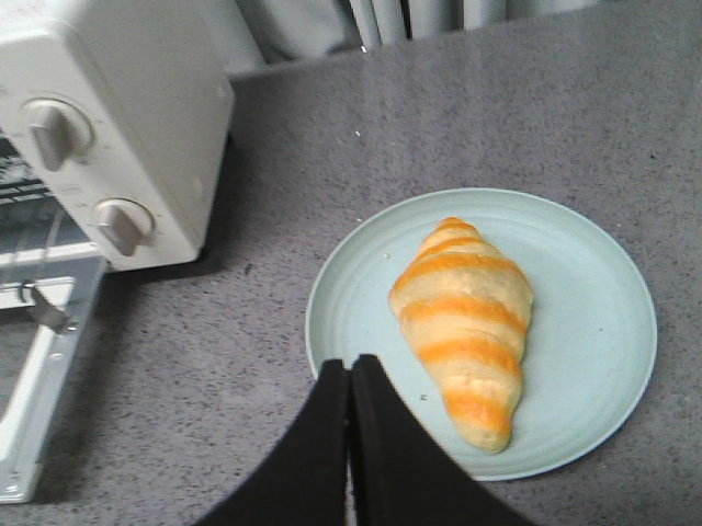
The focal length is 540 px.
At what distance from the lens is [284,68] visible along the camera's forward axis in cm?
58.6

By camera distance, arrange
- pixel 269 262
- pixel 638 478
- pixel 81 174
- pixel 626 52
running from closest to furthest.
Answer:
1. pixel 638 478
2. pixel 81 174
3. pixel 269 262
4. pixel 626 52

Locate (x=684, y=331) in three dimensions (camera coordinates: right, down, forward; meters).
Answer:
(0.190, 0.046, 0.312)

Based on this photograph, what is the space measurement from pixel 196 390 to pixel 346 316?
0.107 metres

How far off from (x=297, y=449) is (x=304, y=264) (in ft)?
1.056

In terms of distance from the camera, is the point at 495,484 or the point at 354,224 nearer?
the point at 495,484

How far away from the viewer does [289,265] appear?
400 millimetres

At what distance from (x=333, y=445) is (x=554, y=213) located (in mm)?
312

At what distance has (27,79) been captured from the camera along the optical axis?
0.271 metres

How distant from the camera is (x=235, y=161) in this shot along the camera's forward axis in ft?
1.623

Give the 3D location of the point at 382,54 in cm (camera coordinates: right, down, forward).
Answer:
(2.9, -20.8, 56.9)

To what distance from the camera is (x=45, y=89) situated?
0.903 ft

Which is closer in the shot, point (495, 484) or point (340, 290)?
point (495, 484)

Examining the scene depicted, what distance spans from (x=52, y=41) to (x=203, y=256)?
19.3 cm

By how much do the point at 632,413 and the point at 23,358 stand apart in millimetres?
398

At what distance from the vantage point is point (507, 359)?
11.29 inches

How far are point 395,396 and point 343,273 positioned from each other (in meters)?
0.272

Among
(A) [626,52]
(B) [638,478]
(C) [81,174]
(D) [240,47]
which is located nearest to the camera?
(B) [638,478]

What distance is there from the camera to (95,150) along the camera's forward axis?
304 millimetres

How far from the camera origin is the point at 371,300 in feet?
1.180

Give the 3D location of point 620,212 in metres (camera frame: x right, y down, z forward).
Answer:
(0.184, -0.027, 0.376)

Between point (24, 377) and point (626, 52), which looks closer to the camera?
point (24, 377)

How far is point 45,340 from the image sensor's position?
0.344 m
